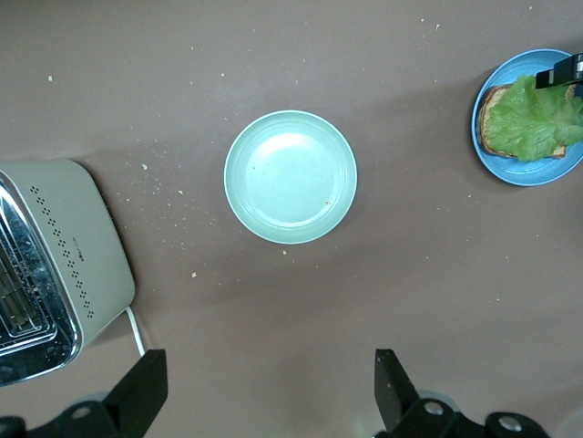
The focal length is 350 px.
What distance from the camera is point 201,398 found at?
24.23 inches

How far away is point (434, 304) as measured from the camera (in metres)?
0.60

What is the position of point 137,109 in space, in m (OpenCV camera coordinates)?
(-0.233, -0.167, 0.519)

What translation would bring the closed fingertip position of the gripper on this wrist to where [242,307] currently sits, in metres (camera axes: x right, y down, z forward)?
(-0.075, 0.079, 0.422)

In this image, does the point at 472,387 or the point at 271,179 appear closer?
the point at 271,179

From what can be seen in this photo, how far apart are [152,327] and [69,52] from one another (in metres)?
0.43

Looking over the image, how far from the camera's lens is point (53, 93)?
1.670 ft

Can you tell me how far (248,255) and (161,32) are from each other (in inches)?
13.80

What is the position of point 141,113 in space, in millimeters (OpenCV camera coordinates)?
(-226, -162, 520)

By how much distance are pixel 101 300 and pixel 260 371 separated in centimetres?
29.4

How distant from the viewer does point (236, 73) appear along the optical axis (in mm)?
516

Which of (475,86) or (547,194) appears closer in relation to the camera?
(475,86)

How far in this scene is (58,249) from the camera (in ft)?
1.30

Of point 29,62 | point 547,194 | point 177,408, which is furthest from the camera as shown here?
point 177,408

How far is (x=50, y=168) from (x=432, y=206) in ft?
1.80

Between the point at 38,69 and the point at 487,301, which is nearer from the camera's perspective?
the point at 38,69

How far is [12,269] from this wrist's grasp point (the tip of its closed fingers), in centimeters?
36.1

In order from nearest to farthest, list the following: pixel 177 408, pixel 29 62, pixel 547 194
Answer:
pixel 29 62 < pixel 547 194 < pixel 177 408

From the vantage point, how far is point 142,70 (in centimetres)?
50.9

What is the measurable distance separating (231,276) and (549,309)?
0.56 meters

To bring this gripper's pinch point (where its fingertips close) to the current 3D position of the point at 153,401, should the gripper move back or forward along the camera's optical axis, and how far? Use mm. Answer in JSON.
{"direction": "back", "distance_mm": 29}

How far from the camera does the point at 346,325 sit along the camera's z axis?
601mm

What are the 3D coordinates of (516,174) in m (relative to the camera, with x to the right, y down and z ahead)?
(0.351, -0.076, 0.553)

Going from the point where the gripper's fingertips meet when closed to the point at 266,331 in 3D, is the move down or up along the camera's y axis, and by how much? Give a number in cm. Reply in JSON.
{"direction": "down", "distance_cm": 12.1}

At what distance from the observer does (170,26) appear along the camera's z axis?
0.50 m

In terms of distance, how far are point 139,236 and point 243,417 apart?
367 millimetres

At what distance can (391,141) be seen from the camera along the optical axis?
0.55 metres
